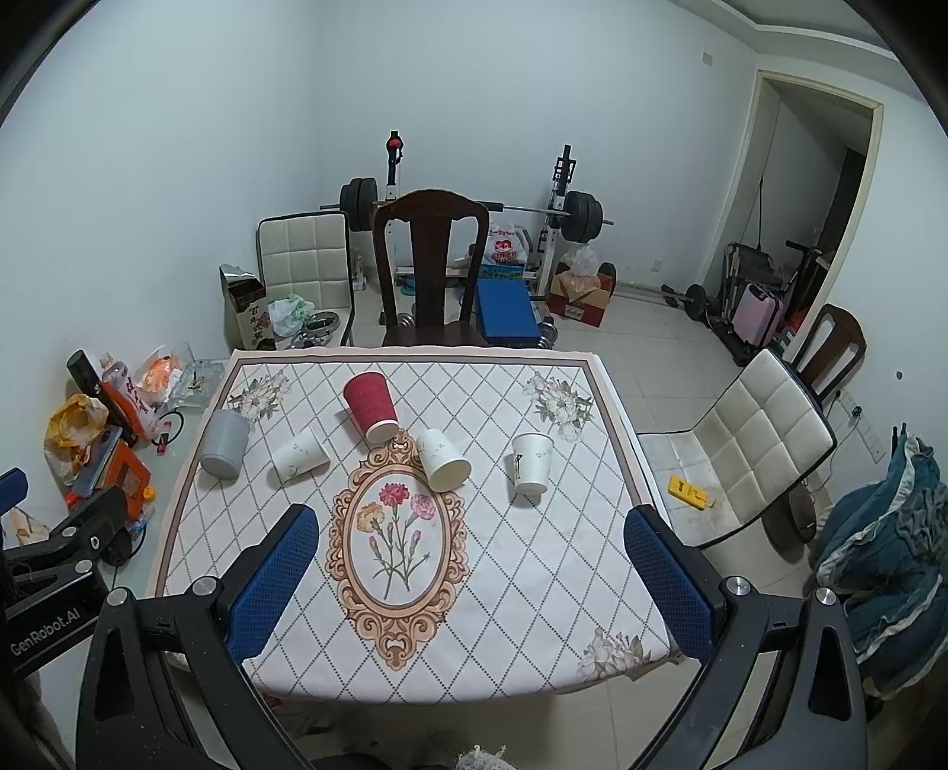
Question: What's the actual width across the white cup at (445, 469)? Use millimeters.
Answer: 60 millimeters.

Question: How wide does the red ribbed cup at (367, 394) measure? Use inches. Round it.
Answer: 3 inches.

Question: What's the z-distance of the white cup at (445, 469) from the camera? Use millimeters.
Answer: 549 millimeters.

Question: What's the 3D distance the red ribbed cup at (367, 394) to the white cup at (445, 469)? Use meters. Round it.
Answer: 0.20 meters.

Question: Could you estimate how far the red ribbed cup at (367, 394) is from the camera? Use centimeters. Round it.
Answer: 62 centimeters.

